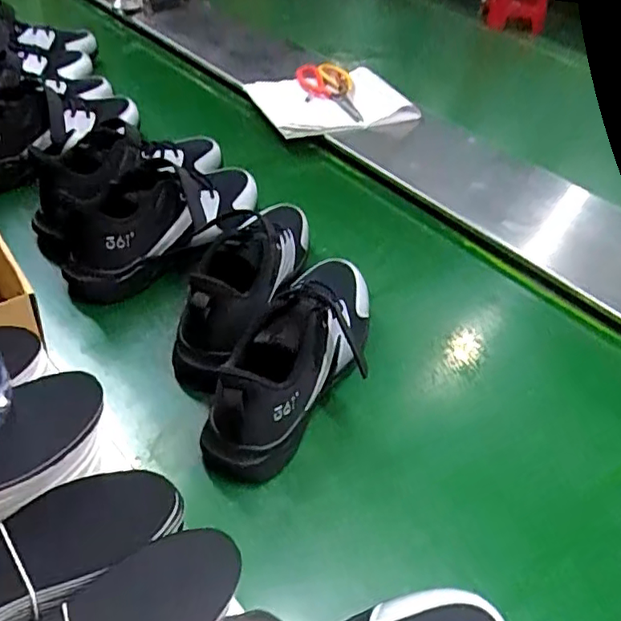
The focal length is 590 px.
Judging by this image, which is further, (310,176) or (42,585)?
(310,176)

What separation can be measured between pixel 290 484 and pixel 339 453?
58 millimetres

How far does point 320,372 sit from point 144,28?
77.1 centimetres

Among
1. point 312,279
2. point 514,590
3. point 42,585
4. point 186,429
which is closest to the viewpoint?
point 42,585

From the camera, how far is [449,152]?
1000 millimetres

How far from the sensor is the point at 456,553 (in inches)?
20.29

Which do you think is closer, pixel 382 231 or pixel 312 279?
pixel 312 279

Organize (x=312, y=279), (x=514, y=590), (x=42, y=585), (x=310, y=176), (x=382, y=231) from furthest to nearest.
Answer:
(x=310, y=176)
(x=382, y=231)
(x=312, y=279)
(x=514, y=590)
(x=42, y=585)

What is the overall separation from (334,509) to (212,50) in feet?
4.01

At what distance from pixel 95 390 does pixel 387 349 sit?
33.5cm

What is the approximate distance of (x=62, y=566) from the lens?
1.283 ft

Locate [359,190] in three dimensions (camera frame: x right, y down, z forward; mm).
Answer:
(75, -185, 905)

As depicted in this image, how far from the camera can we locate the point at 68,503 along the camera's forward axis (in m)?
0.42

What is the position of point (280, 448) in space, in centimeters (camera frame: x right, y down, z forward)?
(-2.7, 12.4, 52.5)

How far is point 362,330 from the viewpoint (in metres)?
0.65

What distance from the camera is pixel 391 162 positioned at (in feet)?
3.25

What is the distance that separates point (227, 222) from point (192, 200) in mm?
96

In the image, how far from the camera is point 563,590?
0.50m

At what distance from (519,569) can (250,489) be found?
24.6 cm

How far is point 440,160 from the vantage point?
100.0cm

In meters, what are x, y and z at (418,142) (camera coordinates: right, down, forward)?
(0.184, -0.286, 1.000)

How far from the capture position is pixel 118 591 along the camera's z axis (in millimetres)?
384

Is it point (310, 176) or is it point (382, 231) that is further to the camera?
point (310, 176)
